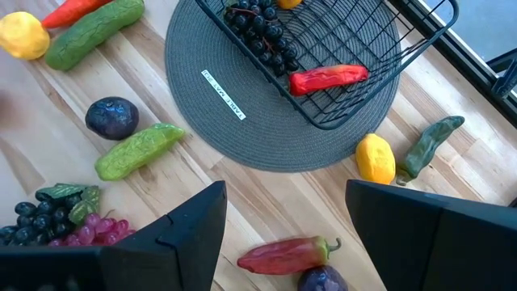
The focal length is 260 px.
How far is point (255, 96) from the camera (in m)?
0.405
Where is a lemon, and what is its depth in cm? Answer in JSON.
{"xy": [374, 158], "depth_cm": 35.4}
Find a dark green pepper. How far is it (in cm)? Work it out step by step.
Position in the image: (433, 145)
Opposite edges: (417, 140), (434, 154)
Apparent span = sqrt((434 - 417)^2 + (154 - 140)^2) = 22 px
True span ≈ 3.0 cm
Depth = focal length * true span / apparent span = 260 * 3.0 / 22 = 35.5 cm
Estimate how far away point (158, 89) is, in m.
0.402
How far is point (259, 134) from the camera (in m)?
0.399
